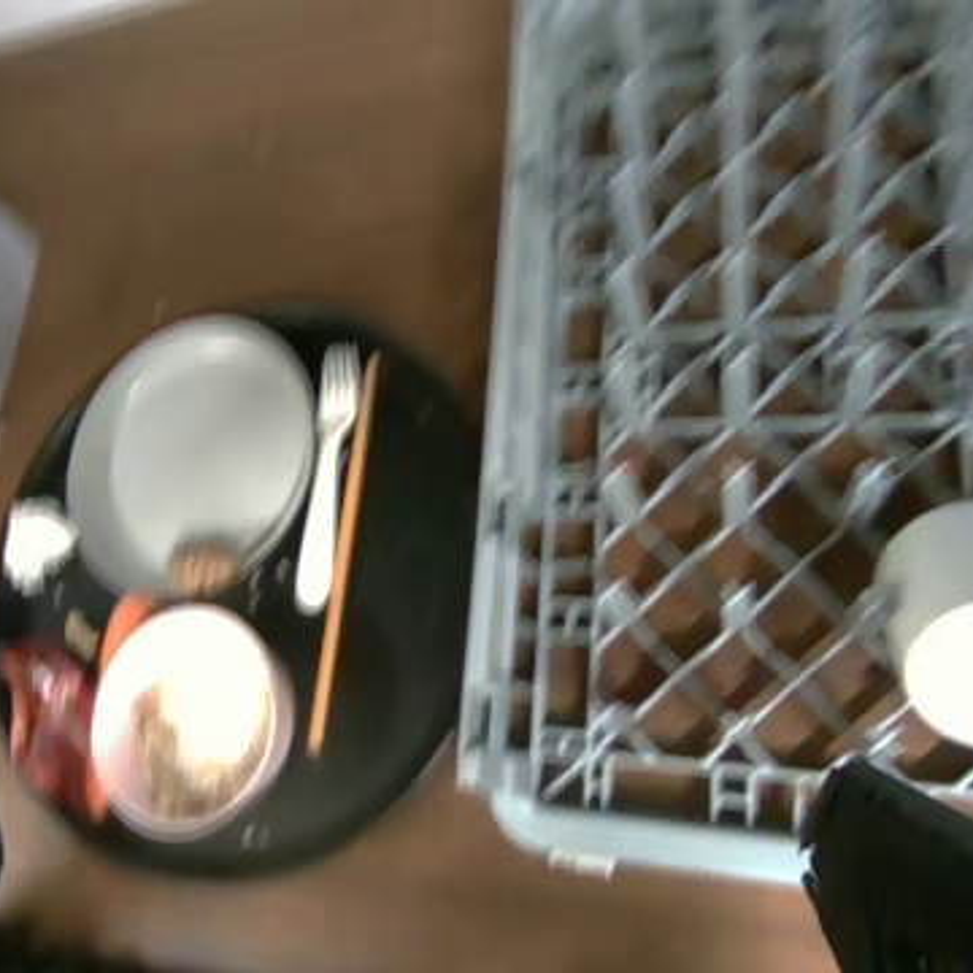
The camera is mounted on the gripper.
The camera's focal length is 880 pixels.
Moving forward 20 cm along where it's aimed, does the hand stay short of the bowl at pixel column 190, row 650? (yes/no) yes
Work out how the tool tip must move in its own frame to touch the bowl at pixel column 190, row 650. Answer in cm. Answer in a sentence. The fingertips will meet the bowl at pixel column 190, row 650 after a gripper-frame move of 12.9 cm to the left, 23.4 cm down and 36.0 cm forward.
